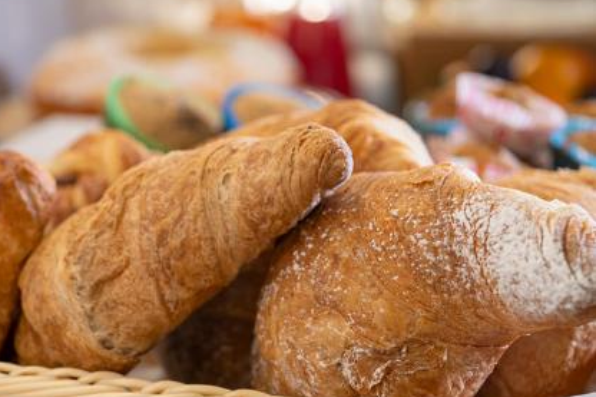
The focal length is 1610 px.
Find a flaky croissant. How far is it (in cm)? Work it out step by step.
Position in the image: (168, 245)
Edges: (16, 346), (334, 134)
Size in the image = sqrt((334 - 16)**2 + (346 - 134)**2) = 382 px
Physical size ~ 13.0 cm
Distance from the camera = focal length * physical size / size in the image = 1610 * 13.0 / 382 = 54.8 cm
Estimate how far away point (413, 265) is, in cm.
51.0
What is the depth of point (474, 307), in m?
0.502
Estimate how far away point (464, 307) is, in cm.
50.4
